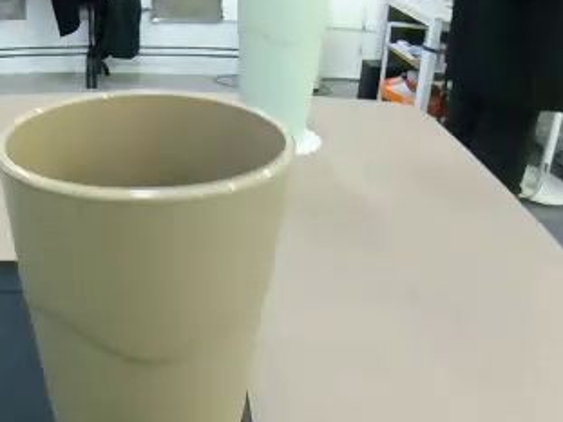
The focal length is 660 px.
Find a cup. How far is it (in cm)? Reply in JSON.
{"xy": [145, 198], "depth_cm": 15.1}
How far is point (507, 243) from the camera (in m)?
0.480
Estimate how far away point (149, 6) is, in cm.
356.7
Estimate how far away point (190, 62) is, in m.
3.774
